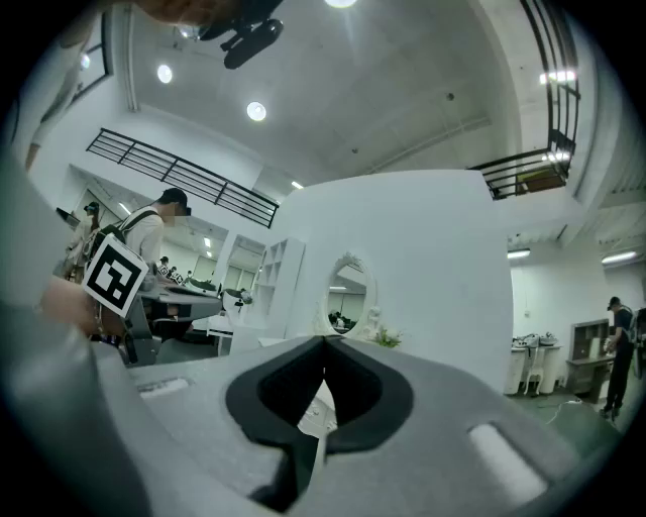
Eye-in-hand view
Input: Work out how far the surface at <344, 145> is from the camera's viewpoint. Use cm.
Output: 415.5 cm from the camera.
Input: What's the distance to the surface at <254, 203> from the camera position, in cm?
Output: It's roughly 380.6 cm from the lens.
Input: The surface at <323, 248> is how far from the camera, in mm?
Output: 1660 mm.
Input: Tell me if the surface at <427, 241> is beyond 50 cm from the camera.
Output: yep
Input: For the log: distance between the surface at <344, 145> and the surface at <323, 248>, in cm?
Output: Estimated: 429.3 cm.
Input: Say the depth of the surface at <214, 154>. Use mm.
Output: The depth is 3298 mm.
